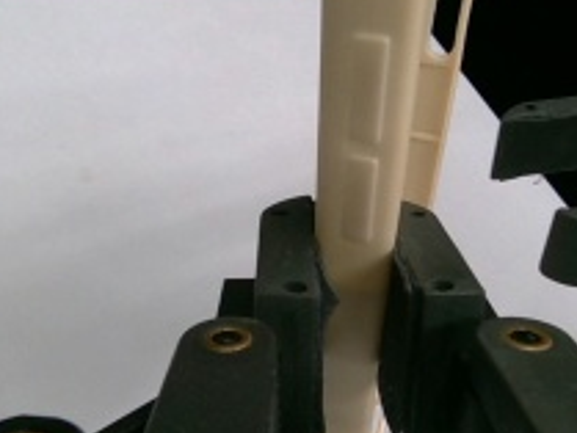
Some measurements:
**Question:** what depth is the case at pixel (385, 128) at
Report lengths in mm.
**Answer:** 85

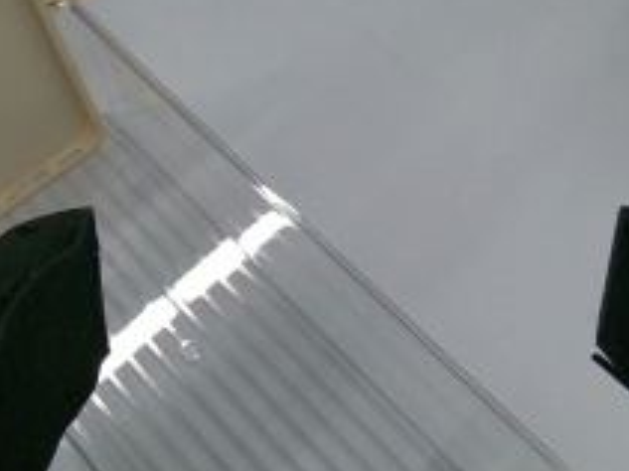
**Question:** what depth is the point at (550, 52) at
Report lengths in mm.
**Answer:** 346

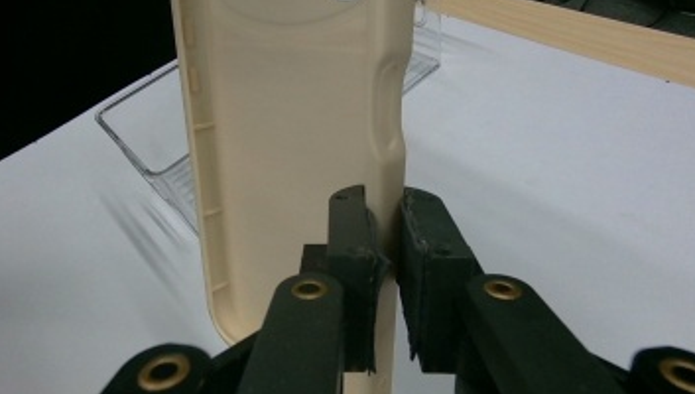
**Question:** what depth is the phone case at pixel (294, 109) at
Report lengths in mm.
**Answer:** 126

